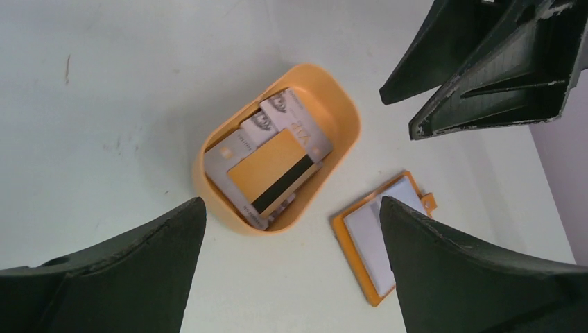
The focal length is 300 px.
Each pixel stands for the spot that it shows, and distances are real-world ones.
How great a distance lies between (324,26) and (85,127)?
1.042ft

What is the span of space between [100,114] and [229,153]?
0.11 meters

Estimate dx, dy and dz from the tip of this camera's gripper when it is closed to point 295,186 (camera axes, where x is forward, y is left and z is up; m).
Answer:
(0.146, -0.002, -0.001)

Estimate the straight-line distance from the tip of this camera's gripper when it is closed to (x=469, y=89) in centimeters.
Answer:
12.4

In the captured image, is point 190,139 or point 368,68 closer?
point 190,139

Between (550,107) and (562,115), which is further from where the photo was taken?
(562,115)

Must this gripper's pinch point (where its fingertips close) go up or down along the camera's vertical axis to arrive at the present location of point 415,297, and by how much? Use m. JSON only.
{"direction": "down", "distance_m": 0.029}

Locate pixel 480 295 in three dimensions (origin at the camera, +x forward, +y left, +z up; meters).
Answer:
(0.068, -0.043, -0.030)

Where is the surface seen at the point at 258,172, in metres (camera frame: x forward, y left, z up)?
(0.279, 0.034, -0.004)

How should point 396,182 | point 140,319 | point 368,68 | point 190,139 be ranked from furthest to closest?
point 368,68
point 396,182
point 190,139
point 140,319

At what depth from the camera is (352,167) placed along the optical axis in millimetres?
361

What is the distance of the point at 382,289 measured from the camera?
1.050ft

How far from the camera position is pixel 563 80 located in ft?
0.53

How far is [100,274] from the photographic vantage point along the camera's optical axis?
0.07 m

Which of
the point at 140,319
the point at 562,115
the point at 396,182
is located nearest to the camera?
the point at 140,319

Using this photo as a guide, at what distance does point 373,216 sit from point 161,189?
225mm

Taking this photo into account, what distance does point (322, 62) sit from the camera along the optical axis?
387 mm

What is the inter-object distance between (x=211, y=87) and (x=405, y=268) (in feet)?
0.82

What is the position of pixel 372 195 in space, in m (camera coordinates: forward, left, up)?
(0.360, -0.093, -0.033)

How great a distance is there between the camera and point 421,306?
0.10 m

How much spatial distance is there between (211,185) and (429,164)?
0.33 metres

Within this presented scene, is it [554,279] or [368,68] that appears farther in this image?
[368,68]

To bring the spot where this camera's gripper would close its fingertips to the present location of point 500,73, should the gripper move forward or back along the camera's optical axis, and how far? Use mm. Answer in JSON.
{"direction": "forward", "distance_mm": 20}

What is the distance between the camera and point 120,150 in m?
0.24

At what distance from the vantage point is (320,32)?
40.1 cm

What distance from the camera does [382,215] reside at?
147 millimetres

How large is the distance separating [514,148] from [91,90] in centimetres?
72.0
